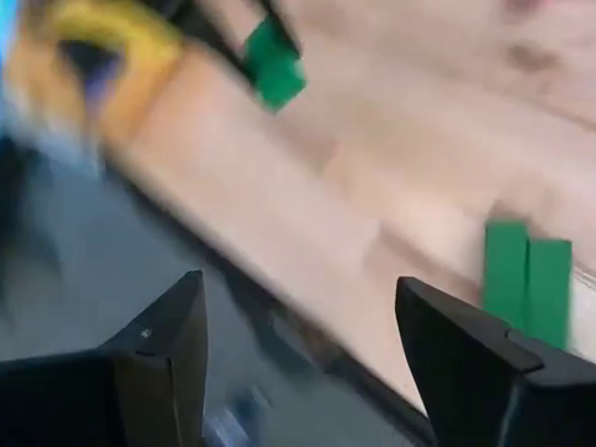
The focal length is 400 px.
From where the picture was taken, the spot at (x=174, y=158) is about 15.9 inches away.
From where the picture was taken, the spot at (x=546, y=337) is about 9.7 inches away.
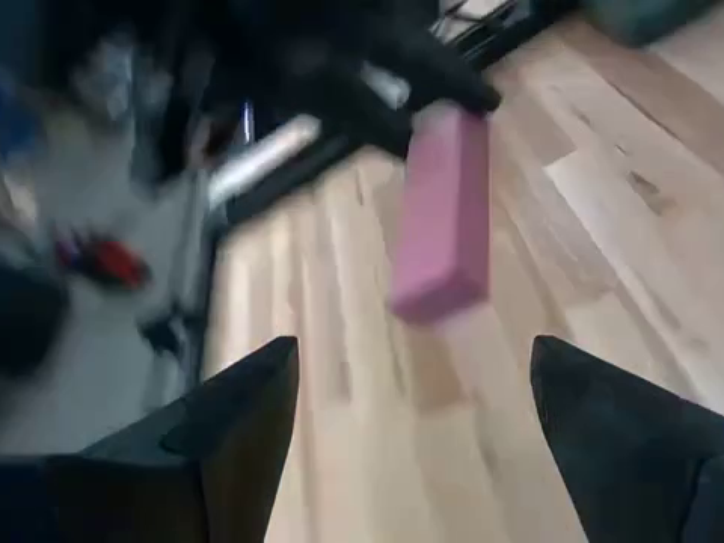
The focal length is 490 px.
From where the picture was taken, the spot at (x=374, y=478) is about 13.8 inches away.
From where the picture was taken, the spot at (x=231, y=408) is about 2.8 inches away.
